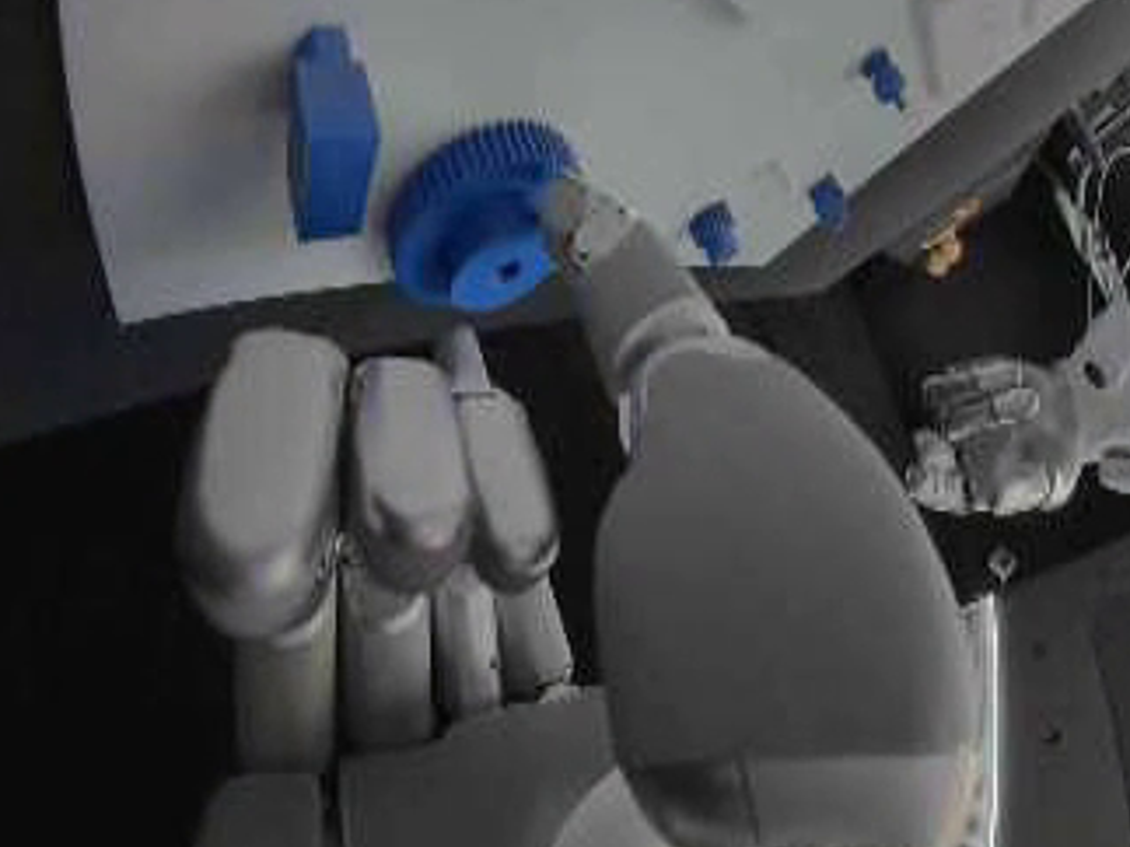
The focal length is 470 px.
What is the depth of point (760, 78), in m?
0.141
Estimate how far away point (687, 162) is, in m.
0.173
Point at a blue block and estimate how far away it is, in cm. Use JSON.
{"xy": [334, 138], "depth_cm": 6.2}
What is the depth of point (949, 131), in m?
0.283
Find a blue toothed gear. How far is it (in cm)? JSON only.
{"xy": [481, 218], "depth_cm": 12.0}
